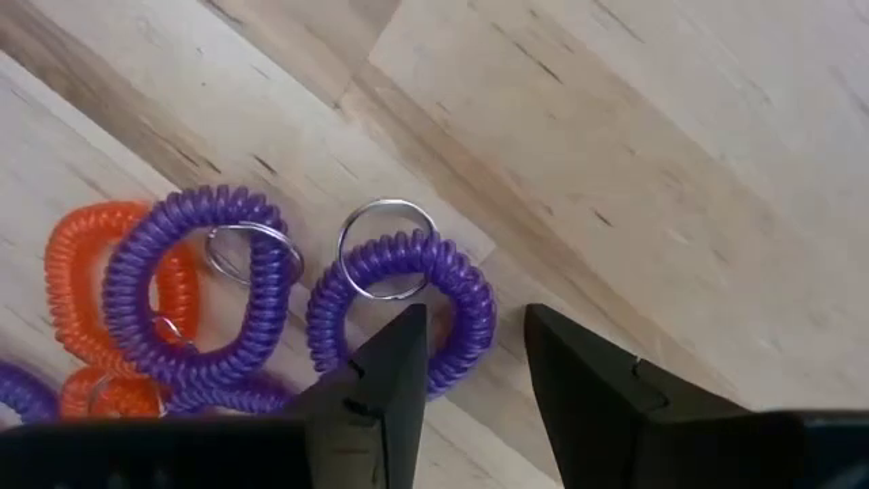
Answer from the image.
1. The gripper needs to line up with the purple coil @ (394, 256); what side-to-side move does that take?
2.1 cm left
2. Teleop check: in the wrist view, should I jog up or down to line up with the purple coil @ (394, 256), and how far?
1.8 cm up
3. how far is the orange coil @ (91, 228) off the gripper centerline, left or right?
10.0 cm left
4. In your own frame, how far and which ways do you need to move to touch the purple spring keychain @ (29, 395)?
13.7 cm left, then 3.5 cm down, then 1.4 cm forward
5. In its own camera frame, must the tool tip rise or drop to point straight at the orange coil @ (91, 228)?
Up
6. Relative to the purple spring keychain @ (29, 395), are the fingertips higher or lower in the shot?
Higher
